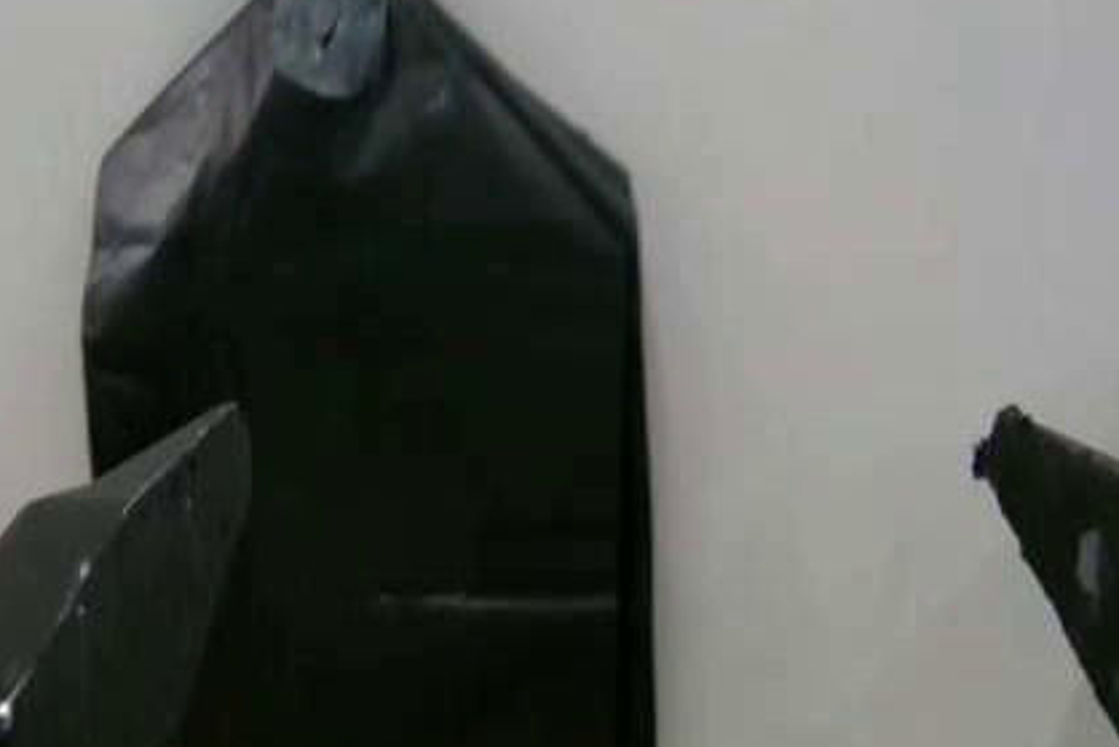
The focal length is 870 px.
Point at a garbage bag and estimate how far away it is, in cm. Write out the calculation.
Pixel: (360, 239)
Edges: (85, 322), (638, 296)
Span in the image = √((638 - 85)² + (322 - 296)²) = 554 px
Physical span ≈ 31.1 cm
Distance from the camera = focal length × physical span / span in the image = 870 × 31.1 / 554 = 48.8 cm
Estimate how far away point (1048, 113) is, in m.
0.462
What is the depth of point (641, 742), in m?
0.519
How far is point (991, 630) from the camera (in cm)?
52.9
